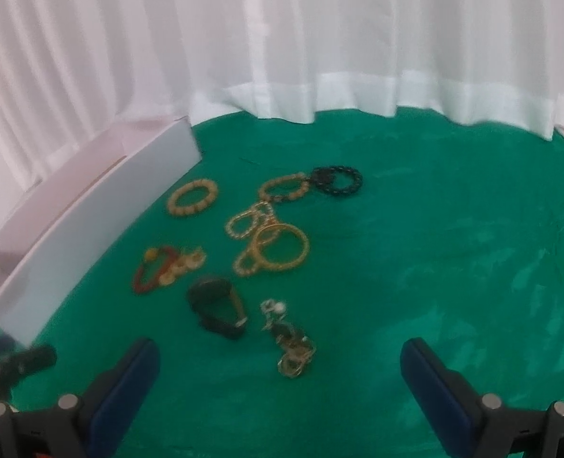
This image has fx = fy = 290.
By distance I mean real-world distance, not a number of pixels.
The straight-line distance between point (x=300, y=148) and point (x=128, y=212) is 0.322 m.
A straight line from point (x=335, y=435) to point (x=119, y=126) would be 0.754 m long.
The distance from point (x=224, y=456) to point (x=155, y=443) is 0.072 m.
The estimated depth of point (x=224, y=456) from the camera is 0.186 m.
